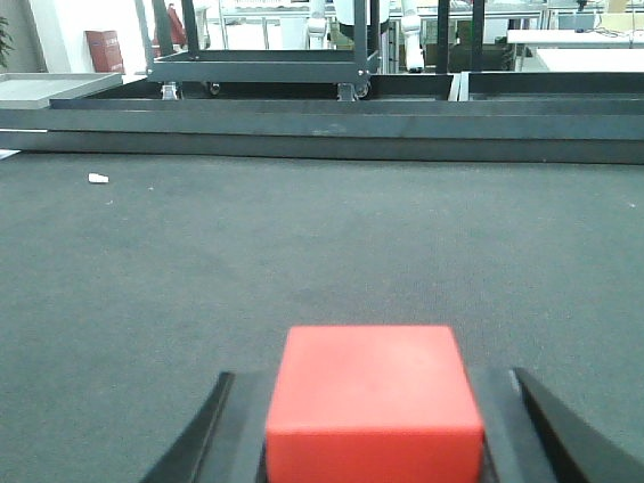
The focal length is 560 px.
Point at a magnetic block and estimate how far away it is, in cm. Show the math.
Position in the image: (372, 444)
Opposite edges: (266, 435), (483, 435)
Apparent size = 483 - 266 = 217 px
Real size: about 3.4 cm
Depth = focal length * real size / apparent size = 560 * 3.4 / 217 = 8.8 cm
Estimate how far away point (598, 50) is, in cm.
236.7
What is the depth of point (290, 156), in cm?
100.8
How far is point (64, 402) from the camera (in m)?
0.451
